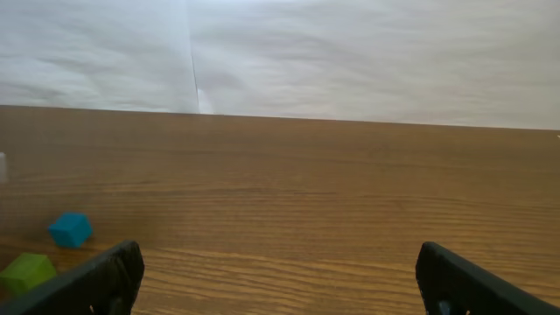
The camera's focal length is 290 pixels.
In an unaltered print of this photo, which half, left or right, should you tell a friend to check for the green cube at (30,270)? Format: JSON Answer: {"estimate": "left"}
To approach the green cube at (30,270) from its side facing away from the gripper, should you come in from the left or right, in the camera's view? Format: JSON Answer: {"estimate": "left"}
